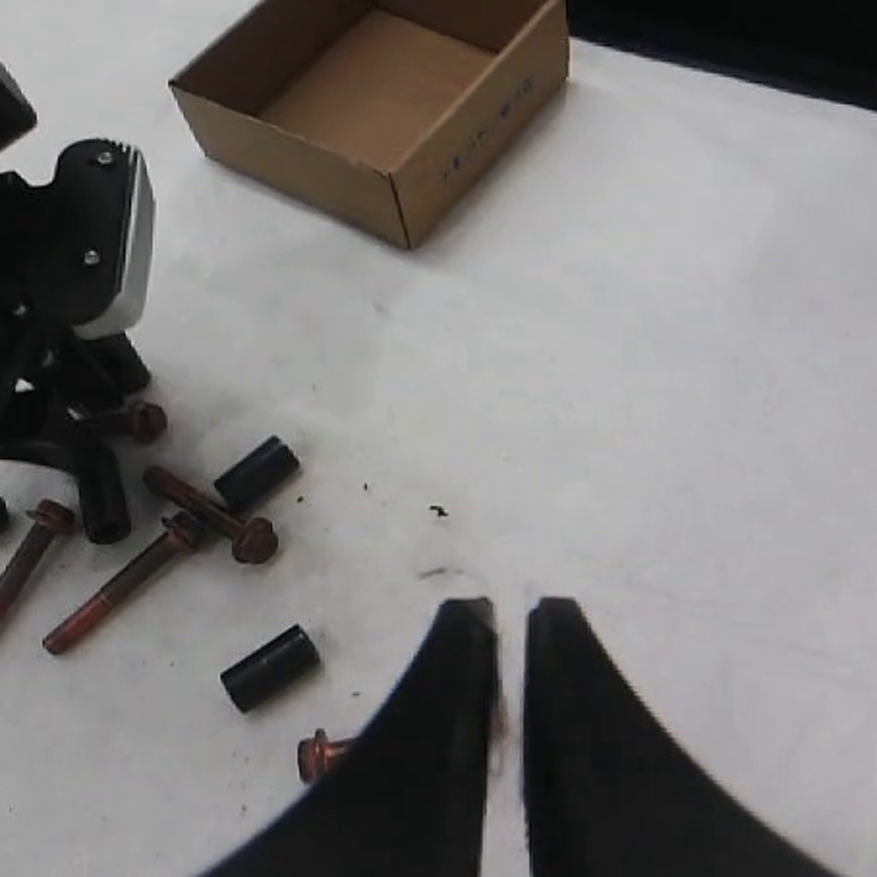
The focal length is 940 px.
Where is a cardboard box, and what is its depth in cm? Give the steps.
Position in the image: (481, 138)
Edge pixels: (188, 124), (528, 124)
Apparent size = 528 - 188 = 340 px
Physical size ≈ 18.5 cm
Distance from the camera = focal length · physical size / apparent size = 940 · 18.5 / 340 = 51.1 cm
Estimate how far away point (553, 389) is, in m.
0.436
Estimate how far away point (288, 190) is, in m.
0.514
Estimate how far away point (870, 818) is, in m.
0.328
